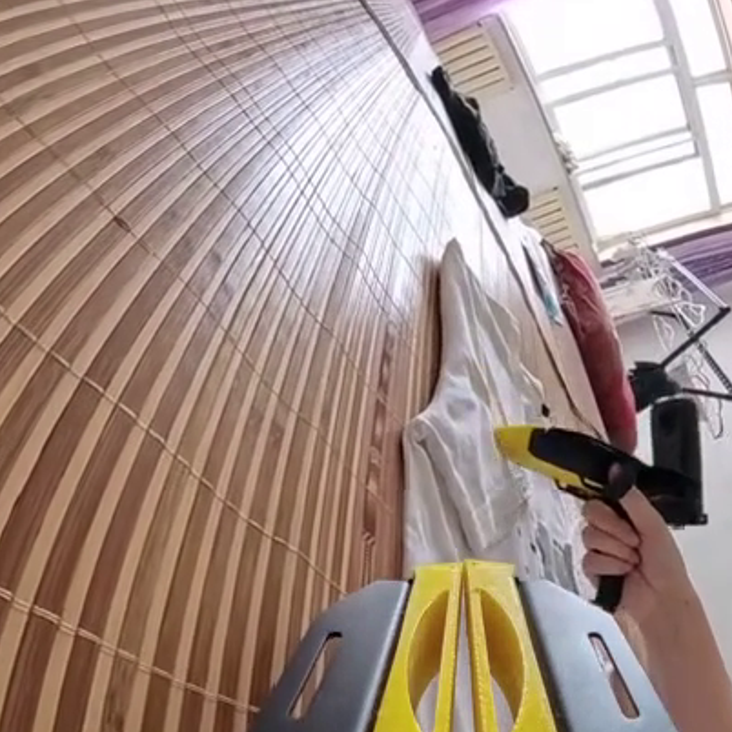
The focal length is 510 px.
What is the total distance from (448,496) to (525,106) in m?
4.093

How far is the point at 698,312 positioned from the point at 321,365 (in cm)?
335.6

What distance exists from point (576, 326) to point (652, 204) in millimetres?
3233

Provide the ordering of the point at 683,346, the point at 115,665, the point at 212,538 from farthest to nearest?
the point at 683,346 > the point at 212,538 > the point at 115,665

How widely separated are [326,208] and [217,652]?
0.295 meters

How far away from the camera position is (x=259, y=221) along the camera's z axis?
0.279 meters

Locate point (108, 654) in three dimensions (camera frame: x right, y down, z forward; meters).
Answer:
(-0.070, 0.067, 0.112)

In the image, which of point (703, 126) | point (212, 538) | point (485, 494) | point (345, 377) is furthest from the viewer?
point (703, 126)

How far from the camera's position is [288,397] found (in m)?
0.237

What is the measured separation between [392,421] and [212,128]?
19.9cm

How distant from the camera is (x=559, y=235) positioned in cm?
409.4

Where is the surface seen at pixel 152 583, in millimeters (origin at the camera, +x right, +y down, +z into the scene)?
(-64, 57, 135)

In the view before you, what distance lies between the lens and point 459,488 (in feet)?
1.112

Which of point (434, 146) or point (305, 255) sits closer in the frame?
point (305, 255)

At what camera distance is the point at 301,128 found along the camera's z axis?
37.9 centimetres

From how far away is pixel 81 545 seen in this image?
0.122 m

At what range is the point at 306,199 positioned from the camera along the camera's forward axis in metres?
0.341

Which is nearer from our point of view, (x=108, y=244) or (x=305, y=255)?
(x=108, y=244)

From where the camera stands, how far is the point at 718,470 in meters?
3.145

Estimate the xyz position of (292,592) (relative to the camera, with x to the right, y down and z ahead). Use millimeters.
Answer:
(-30, 82, 181)

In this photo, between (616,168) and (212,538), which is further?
(616,168)

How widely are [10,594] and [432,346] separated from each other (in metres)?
0.378

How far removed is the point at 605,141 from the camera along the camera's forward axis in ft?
12.546
